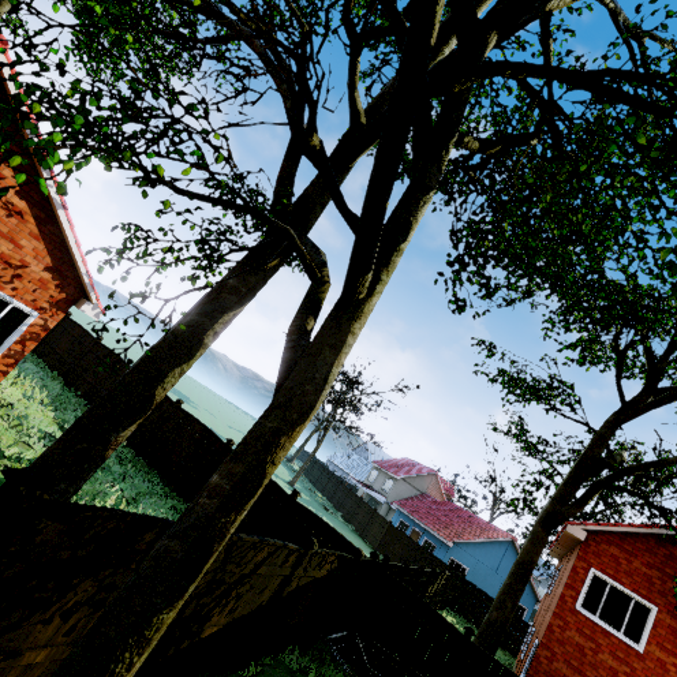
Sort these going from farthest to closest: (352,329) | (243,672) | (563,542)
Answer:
1. (563,542)
2. (243,672)
3. (352,329)

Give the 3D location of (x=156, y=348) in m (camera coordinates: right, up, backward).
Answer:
(-3.51, -0.16, -8.80)

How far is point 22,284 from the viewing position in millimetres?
11044

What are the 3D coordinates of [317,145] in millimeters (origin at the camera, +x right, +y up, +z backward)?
(-178, 1782, -3914)

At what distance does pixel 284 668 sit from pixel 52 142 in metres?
10.6

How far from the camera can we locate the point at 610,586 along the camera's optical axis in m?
14.6

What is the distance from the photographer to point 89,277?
38.8ft

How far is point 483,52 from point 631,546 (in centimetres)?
1679

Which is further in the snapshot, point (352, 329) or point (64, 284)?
point (64, 284)

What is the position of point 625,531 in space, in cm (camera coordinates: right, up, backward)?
(997, -661, -1492)

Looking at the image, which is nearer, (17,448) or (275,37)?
(275,37)

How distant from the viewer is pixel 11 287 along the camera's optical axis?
35.8 feet

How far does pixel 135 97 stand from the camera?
14.8 ft

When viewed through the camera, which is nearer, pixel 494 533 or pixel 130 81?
pixel 130 81

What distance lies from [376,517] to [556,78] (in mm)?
38571

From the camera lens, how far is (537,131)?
563cm

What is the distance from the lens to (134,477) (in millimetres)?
14985

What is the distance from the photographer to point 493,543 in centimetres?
3681

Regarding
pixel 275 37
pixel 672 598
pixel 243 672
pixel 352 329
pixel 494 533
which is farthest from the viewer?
pixel 494 533

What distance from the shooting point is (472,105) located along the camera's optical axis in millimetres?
14618

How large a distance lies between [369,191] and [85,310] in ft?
36.0

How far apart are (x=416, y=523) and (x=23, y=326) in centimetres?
3746

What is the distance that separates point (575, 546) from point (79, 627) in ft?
59.4
